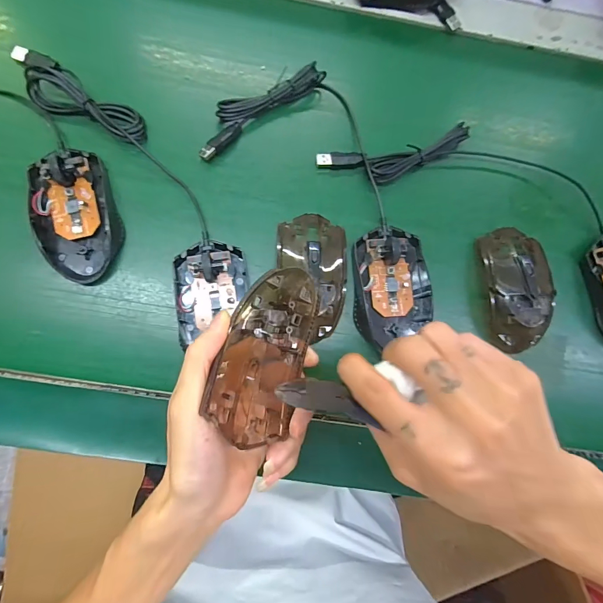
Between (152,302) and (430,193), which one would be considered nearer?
(152,302)

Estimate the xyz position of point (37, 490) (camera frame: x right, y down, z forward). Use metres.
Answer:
(-0.381, 0.271, 0.507)

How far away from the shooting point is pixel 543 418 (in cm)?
19.3

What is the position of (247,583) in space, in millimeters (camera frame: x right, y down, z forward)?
(-55, 277, 362)

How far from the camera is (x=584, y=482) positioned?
198 mm

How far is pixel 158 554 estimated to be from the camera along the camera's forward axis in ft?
0.710

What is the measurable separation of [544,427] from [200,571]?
35.8cm

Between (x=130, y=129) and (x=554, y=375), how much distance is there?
17.27 inches

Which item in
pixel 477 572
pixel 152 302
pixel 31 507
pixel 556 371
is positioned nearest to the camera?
pixel 152 302

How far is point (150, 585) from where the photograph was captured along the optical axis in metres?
0.228

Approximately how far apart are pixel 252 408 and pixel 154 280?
0.146 metres

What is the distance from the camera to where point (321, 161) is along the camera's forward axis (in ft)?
1.076

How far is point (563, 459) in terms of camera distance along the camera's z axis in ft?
0.645

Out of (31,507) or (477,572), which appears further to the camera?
(477,572)

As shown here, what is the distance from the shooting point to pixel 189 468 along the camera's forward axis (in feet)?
0.644

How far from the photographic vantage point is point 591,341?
13.48 inches

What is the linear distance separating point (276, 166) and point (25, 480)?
21.75 inches

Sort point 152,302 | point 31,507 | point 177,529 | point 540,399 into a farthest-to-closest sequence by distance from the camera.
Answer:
point 31,507, point 152,302, point 177,529, point 540,399

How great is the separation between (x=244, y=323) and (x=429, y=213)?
0.211 metres

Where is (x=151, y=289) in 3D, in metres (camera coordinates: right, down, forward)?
(-0.129, -0.011, 0.301)

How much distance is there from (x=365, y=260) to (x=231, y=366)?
15.7 cm

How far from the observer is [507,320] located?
318 millimetres

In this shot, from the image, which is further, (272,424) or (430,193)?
(430,193)
